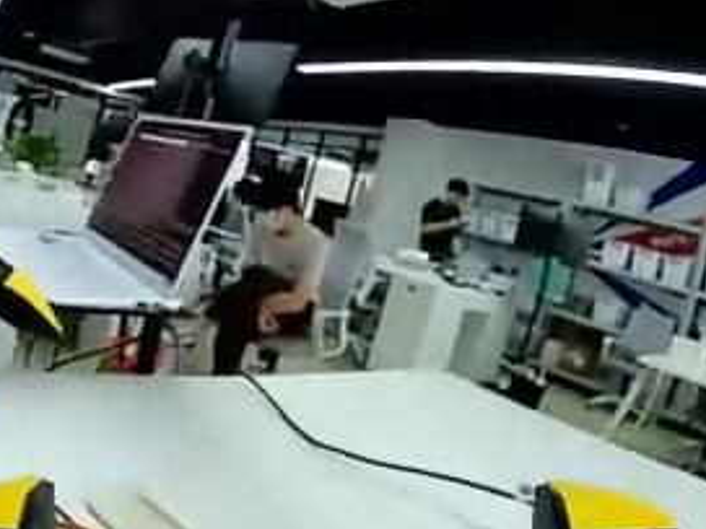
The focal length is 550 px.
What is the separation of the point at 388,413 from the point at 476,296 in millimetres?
2983

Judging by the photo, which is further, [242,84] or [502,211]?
[502,211]

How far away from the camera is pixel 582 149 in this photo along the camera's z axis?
16.636 feet

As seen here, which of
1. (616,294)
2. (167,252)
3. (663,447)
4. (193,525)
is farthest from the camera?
(616,294)

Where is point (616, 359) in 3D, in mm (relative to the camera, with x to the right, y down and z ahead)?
(2258, 815, 4248)

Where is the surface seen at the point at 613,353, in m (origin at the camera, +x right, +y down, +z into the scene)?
(2.248, 0.776, 4.286)

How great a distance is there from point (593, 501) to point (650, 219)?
518.2cm

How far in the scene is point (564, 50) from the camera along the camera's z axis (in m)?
3.65

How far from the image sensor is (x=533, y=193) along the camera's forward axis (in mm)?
5310

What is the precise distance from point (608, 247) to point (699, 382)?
8.698ft

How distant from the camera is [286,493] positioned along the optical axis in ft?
1.69

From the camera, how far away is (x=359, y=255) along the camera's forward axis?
320.5 centimetres

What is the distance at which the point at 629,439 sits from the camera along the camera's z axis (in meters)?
3.25

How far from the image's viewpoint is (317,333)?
7.996ft

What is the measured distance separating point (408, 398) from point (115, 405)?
53.6 centimetres

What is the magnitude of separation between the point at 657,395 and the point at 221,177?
12.703 feet

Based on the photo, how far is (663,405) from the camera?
11.611 ft

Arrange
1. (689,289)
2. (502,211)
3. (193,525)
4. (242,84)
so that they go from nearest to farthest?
(193,525) < (242,84) < (689,289) < (502,211)

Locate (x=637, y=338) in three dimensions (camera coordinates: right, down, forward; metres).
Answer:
(2.530, 0.668, 4.366)

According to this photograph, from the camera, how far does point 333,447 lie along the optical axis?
0.64 meters

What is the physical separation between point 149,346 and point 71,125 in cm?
436.9

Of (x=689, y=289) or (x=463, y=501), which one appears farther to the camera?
(x=689, y=289)

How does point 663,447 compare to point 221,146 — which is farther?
point 663,447
